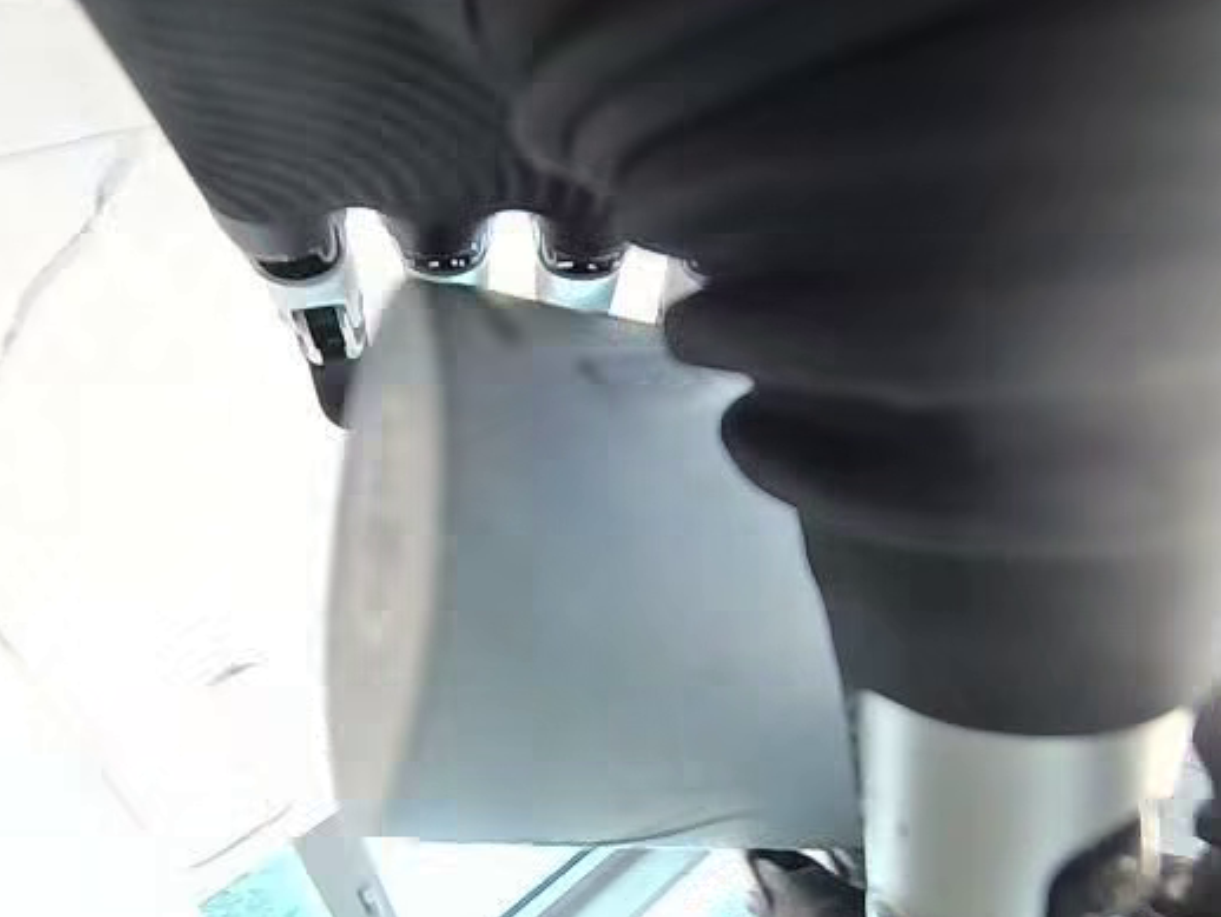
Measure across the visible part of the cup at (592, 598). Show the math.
Real size ≈ 7.5 cm
Edges: (592, 312), (592, 845)
Size in the image = 845 − 312 = 533 px
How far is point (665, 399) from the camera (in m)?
0.095
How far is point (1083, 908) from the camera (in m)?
0.065
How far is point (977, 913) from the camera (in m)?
0.068
